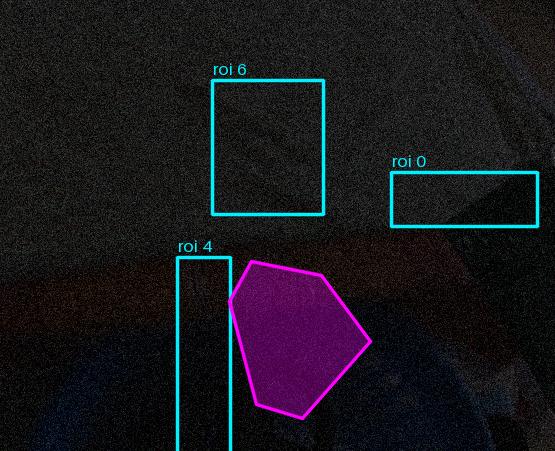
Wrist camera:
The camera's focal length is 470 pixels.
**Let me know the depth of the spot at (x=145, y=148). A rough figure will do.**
Approximately 192 millimetres.

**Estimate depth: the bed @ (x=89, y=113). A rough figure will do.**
It's about 192 millimetres away.

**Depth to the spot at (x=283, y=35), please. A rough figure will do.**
It's about 269 millimetres away.

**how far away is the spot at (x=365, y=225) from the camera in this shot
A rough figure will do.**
Close to 211 millimetres.

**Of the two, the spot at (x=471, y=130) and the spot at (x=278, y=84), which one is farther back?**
The farther one is the spot at (x=471, y=130).

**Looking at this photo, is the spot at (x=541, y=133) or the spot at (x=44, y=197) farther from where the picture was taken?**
I think the spot at (x=541, y=133).

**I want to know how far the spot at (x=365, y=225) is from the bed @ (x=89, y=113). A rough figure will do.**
It comes to 134 millimetres.

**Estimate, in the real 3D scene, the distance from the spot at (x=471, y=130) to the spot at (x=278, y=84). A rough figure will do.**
Estimated: 140 millimetres.

